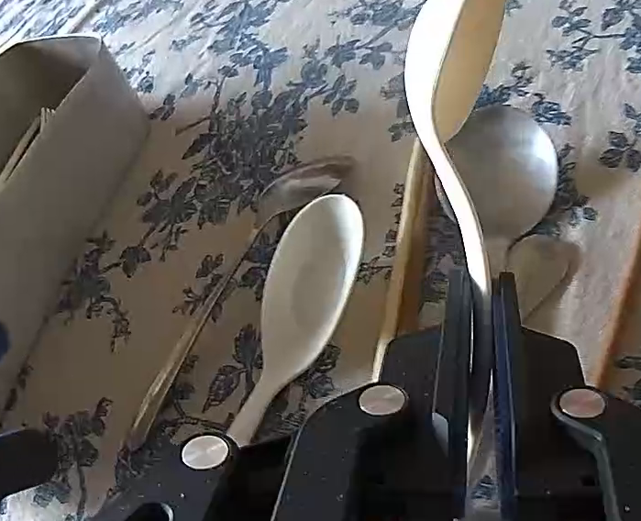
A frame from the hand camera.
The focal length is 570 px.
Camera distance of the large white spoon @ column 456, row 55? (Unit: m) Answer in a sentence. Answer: Measured from the camera, the large white spoon @ column 456, row 55 is 0.131 m away.
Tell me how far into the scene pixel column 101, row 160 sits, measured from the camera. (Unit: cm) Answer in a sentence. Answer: From the viewpoint of this photo, pixel column 101, row 160 is 25.5 cm away.
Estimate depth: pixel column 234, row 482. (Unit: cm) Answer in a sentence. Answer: Pixel column 234, row 482 appears at a camera distance of 7.6 cm.
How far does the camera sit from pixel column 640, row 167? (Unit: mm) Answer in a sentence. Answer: Looking through the camera, pixel column 640, row 167 is about 177 mm away.
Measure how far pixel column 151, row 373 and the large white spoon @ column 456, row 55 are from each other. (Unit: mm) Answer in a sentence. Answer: A string stretched from pixel column 151, row 373 to the large white spoon @ column 456, row 55 would measure 155 mm.
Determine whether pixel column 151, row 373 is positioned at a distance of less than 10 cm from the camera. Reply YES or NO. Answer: NO
